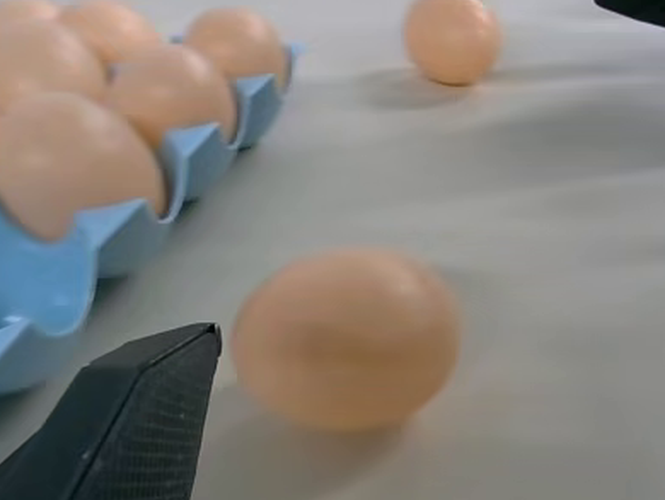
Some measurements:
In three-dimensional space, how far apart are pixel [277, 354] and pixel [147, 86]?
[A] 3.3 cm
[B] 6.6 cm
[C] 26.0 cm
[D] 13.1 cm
D
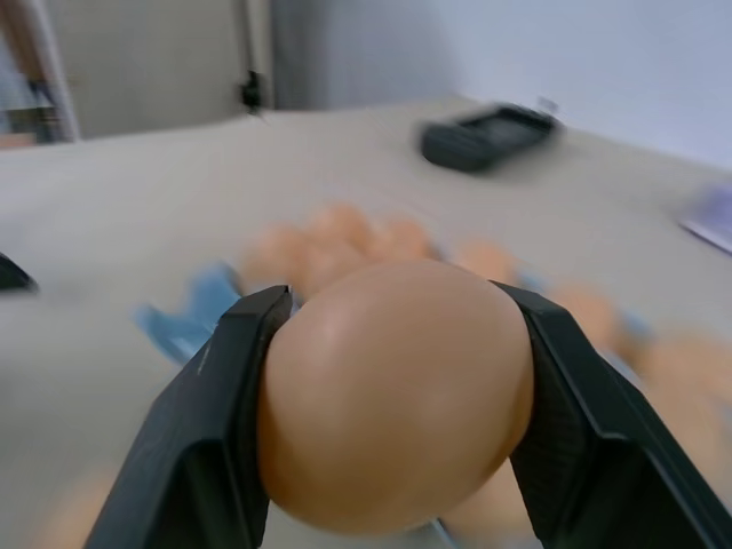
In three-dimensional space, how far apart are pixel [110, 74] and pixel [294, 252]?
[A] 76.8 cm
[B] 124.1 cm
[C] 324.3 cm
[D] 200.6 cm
A
